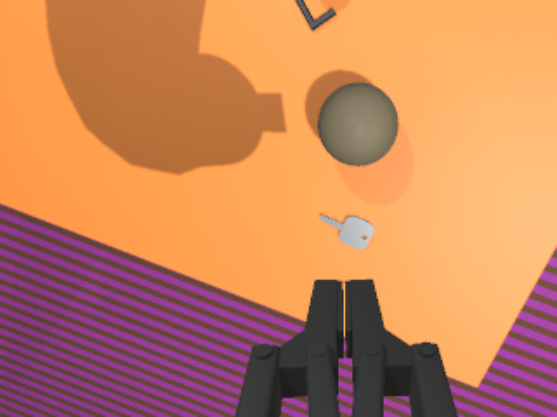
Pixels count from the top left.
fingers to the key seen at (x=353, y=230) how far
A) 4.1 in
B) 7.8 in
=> B)
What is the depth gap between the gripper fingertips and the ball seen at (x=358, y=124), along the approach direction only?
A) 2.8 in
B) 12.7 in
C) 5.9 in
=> C)
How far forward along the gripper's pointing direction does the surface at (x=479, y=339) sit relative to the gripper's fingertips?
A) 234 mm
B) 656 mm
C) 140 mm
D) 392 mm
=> C)
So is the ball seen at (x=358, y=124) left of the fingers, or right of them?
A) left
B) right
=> B)
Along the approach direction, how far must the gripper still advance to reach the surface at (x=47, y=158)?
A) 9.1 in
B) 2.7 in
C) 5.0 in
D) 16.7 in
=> A)
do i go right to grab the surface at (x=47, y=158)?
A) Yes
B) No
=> B)
